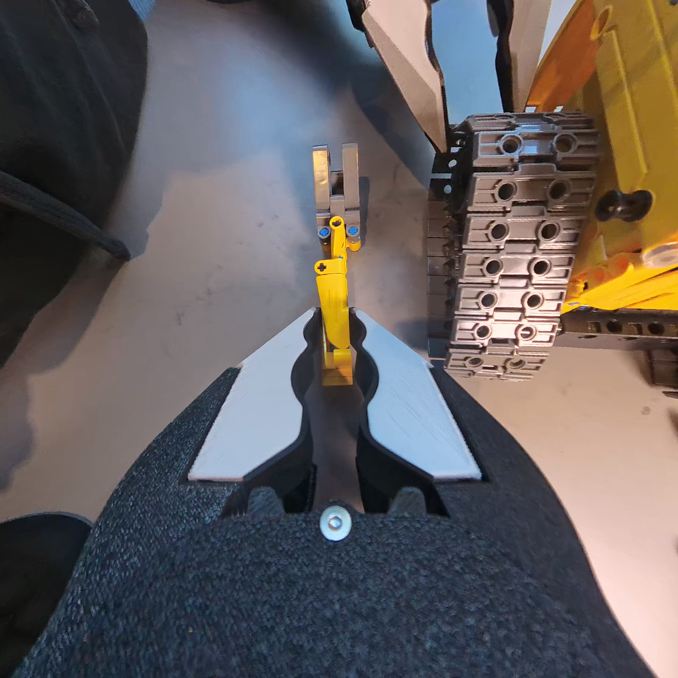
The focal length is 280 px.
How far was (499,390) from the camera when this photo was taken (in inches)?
5.90

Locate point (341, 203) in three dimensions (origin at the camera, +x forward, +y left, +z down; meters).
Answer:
(0.153, -0.001, -0.073)

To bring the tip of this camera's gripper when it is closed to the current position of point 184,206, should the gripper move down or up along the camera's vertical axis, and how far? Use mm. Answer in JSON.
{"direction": "up", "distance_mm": 72}

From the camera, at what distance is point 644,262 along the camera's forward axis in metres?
0.073

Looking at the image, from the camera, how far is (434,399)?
0.083 m

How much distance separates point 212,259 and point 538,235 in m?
0.166

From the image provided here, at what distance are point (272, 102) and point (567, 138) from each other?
192 millimetres

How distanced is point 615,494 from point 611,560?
0.093 feet

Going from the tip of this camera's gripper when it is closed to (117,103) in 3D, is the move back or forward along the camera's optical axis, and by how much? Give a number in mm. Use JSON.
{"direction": "forward", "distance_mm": 34}

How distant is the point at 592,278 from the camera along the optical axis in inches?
3.74

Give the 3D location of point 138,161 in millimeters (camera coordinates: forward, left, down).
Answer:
(194, 137, -121)

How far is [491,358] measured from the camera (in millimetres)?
113

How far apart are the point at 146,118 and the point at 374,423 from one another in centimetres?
26.4

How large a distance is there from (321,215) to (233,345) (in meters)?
0.088

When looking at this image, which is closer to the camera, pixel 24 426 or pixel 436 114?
pixel 436 114

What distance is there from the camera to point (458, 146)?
12.9 centimetres

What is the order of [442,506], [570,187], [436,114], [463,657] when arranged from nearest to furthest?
[463,657], [442,506], [570,187], [436,114]

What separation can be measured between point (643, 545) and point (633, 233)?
147mm

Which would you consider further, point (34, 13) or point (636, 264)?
point (34, 13)

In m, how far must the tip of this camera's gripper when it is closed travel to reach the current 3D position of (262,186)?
0.103

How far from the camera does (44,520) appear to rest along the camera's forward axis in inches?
5.56

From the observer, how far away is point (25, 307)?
16.6cm

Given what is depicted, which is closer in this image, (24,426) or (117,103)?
(24,426)

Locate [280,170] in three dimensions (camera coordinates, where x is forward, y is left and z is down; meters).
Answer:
(0.187, 0.038, -0.111)

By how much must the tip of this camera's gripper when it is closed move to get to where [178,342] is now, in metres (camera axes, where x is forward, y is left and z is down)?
(0.013, 0.093, 0.016)

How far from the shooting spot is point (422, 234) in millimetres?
172

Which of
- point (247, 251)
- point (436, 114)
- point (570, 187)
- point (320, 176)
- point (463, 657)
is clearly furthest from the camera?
point (247, 251)
